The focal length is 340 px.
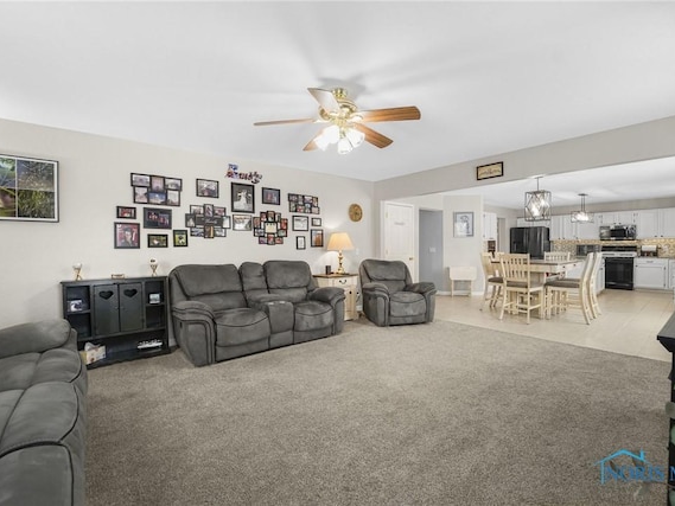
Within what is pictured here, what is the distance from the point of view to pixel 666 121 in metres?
3.17

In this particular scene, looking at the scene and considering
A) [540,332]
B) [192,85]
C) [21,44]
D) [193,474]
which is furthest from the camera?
[540,332]

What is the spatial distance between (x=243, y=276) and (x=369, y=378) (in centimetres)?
229

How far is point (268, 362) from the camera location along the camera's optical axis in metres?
3.50

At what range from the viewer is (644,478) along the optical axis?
5.44 ft

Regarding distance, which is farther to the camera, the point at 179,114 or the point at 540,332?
the point at 540,332

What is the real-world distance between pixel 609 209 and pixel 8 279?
39.2 ft

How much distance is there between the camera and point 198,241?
4429 mm

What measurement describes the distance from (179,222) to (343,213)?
2630 mm

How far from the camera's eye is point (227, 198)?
4664mm

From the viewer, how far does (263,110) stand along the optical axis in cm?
312

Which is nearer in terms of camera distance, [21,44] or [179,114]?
[21,44]

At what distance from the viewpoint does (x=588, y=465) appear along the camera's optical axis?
179 cm

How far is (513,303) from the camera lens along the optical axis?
18.5ft

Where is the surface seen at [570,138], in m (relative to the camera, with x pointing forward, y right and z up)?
(3.76, 2.62, 1.29)

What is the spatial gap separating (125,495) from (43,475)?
0.69 metres

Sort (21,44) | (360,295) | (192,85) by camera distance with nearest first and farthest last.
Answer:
1. (21,44)
2. (192,85)
3. (360,295)

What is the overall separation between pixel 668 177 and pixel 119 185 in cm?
840

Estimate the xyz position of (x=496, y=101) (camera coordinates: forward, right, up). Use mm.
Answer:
(2853, 1351, 1287)

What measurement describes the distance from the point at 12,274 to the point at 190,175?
6.54 feet

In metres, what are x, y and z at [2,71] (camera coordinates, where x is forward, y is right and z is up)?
(2.47, -2.35, 1.28)

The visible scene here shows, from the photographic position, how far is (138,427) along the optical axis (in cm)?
227

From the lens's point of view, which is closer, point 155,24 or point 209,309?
point 155,24
